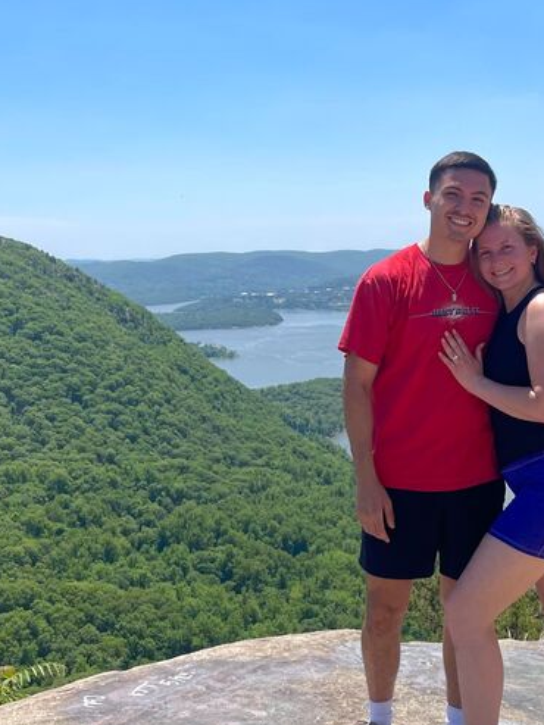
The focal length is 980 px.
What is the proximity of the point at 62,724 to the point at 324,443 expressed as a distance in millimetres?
67281

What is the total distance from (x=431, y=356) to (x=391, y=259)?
354mm

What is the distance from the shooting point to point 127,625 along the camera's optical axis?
1518 inches

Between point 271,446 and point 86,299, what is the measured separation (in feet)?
68.6

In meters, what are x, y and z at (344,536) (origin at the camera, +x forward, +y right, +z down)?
(50.63, 3.79, 8.89)

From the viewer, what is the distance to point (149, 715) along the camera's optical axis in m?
3.79

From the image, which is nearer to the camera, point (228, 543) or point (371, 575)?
point (371, 575)

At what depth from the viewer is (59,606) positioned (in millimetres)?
39565

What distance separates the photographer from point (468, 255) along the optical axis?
9.75 feet

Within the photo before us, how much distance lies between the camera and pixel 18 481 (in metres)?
51.7

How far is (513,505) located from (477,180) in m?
0.95

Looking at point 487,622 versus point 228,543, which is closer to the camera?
point 487,622

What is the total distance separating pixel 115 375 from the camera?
6544 centimetres

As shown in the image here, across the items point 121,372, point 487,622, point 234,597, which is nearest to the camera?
point 487,622

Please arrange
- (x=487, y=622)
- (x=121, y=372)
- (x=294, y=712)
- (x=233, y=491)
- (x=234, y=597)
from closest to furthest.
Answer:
(x=487, y=622) < (x=294, y=712) < (x=234, y=597) < (x=233, y=491) < (x=121, y=372)

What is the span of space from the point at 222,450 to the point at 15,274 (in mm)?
24428

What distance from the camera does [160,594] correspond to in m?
42.0

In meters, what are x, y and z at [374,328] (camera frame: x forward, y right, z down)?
(2.92, 0.31, -0.10)

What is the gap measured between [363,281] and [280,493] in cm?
5360

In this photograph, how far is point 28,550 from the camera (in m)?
45.0

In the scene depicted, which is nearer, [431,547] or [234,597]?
[431,547]

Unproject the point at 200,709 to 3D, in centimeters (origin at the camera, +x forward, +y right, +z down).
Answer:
(380, -26, 131)

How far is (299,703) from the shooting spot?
382 centimetres
